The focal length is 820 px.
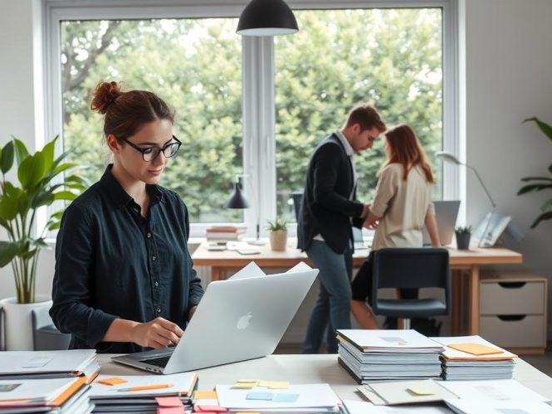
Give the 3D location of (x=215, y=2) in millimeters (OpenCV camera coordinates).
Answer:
(-422, -1421, 5721)

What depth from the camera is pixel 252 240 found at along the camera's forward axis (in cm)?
563

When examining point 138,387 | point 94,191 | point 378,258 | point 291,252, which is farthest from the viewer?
point 291,252

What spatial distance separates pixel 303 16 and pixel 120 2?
128cm

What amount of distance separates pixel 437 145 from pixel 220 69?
5.36ft

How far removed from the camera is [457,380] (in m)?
1.97

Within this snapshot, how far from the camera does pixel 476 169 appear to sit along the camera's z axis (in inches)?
221

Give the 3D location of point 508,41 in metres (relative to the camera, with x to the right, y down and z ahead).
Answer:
(1.56, -1.11, 5.56)

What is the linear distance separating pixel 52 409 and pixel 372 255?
3207 millimetres

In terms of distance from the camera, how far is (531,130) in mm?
5592

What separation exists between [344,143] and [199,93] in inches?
64.9

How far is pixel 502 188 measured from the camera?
18.4 feet

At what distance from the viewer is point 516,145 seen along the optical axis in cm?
560

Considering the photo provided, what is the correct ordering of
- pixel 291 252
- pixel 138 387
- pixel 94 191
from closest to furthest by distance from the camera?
pixel 138 387 < pixel 94 191 < pixel 291 252

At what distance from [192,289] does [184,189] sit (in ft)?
11.4

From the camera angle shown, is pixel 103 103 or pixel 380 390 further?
pixel 103 103

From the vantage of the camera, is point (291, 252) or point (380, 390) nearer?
point (380, 390)

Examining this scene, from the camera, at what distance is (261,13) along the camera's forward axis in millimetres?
4105

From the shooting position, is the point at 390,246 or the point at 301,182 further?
the point at 301,182

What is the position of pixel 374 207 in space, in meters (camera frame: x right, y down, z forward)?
(0.54, 0.00, 4.52)

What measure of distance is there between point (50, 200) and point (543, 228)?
327 cm

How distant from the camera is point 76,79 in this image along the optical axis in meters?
5.82

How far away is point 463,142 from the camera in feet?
18.7
